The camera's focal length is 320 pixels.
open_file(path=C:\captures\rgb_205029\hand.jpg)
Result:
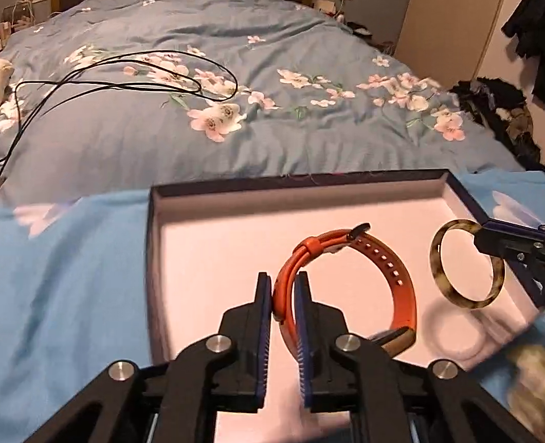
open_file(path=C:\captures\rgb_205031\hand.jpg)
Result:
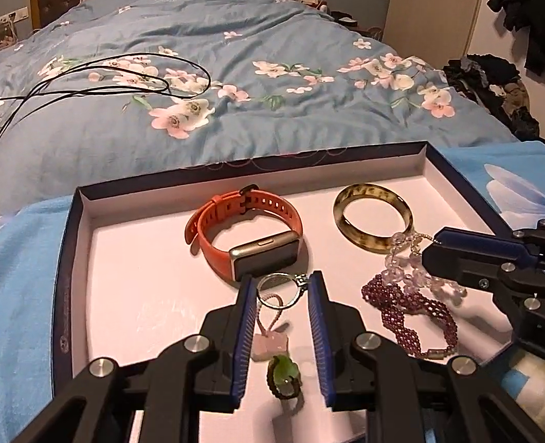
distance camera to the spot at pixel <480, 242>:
5.4 inches
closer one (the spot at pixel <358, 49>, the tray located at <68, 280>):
The tray located at <68, 280>
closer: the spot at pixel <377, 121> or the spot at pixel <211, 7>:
The spot at pixel <377, 121>
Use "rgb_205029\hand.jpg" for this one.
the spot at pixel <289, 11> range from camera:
48.8 inches
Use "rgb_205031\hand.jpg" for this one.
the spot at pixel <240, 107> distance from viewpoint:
22.2 inches
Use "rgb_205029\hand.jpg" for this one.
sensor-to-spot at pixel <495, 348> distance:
7.6 inches
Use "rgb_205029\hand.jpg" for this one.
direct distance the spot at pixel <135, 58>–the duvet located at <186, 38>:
11.1 inches
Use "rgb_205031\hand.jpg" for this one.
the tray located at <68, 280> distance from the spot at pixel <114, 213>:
2.7 inches
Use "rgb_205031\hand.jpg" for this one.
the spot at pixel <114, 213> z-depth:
8.2 inches
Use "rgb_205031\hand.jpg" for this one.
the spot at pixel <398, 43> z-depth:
81.1 inches
